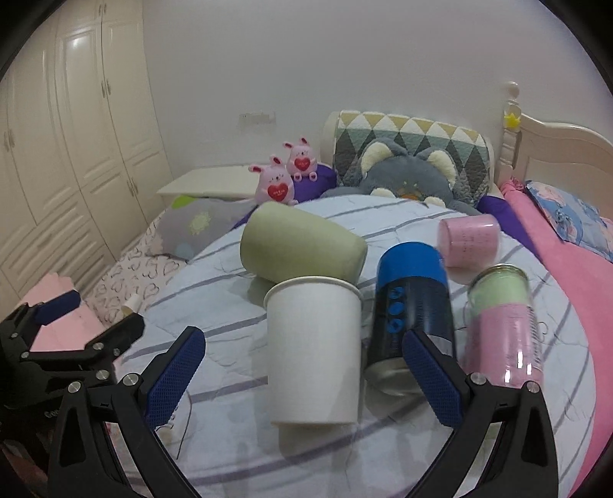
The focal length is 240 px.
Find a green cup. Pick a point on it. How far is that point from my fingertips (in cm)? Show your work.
Where the fingertips would meet: pixel (305, 327), depth ≈ 12.9 cm
Green cup: pixel (303, 249), depth ≈ 19.7 cm
Ahead = object depth − fingertip depth = 19.7 − 12.9 = 6.8 cm
Right of the fingertips ≈ -0.1 cm
Down from the fingertips ≈ -4.7 cm
Total distance = √(ahead² + right² + down²) = √(6.8² + (-0.1)² + (-4.7)²) = 8.3 cm
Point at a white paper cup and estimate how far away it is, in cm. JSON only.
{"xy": [314, 349], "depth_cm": 12.5}
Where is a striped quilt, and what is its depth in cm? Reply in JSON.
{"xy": [238, 441], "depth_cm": 12.7}
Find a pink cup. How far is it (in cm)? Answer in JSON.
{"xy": [469, 239], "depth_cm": 20.5}
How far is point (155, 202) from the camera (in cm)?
160.6
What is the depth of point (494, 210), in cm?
60.6
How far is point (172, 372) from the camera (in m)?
0.073
